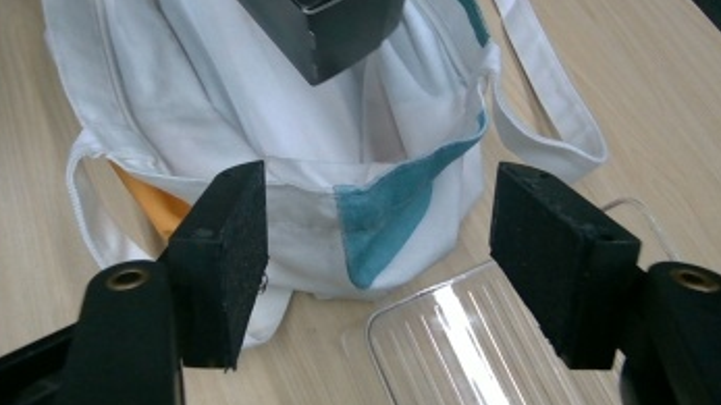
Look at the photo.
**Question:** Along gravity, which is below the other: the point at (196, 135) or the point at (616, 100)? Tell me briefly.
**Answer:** Of the point at (196, 135) and the point at (616, 100), the point at (616, 100) is lower.

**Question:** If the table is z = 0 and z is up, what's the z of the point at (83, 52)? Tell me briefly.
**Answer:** Relative to the table, the height of the point at (83, 52) is 1.5 inches.

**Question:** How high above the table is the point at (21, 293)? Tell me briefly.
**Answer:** Measured up from the table, the point at (21, 293) is at 0.0 inches.

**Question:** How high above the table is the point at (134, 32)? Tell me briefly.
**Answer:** Measured up from the table, the point at (134, 32) is at 1.2 inches.

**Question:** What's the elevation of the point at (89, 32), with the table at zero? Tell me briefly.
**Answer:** Measured up from the table, the point at (89, 32) is at 1.3 inches.

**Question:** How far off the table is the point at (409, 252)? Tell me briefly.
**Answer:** Relative to the table, the height of the point at (409, 252) is 2.4 inches.

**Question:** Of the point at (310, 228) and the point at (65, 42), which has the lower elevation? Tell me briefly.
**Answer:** Of the point at (310, 228) and the point at (65, 42), the point at (65, 42) is lower.

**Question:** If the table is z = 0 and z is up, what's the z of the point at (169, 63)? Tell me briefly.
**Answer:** The point at (169, 63) is 1.0 inches above the table.

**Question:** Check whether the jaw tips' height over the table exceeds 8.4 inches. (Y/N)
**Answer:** N

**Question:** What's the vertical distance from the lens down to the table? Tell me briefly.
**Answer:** The lens's height over the table is 10.4 inches.

